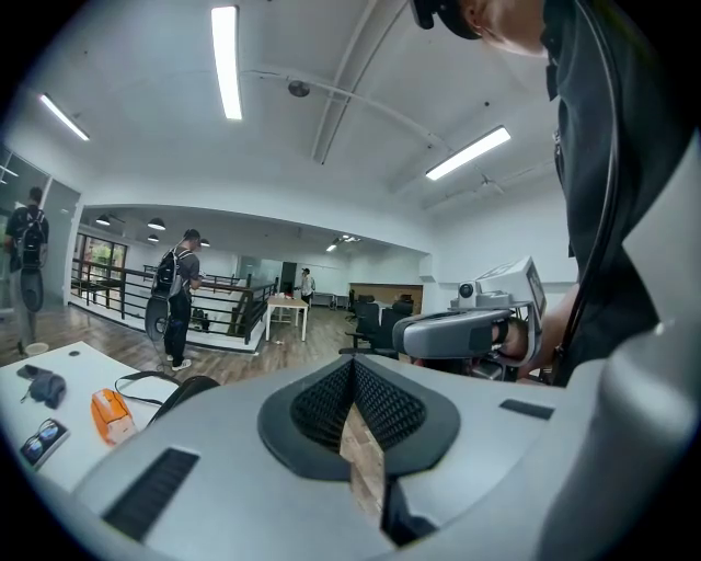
Which of the railing at <220, 305> and pixel <260, 239> is at the greater distance from the camera? pixel <260, 239>
Which of pixel <387, 313> and pixel <381, 270> is at the greater distance from the camera? pixel <381, 270>
Does the gap between the lens and pixel <422, 162> exceed 1 m? yes
Pixel <254, 151> is how far from the camera? Roughly is fine. 2.2 m
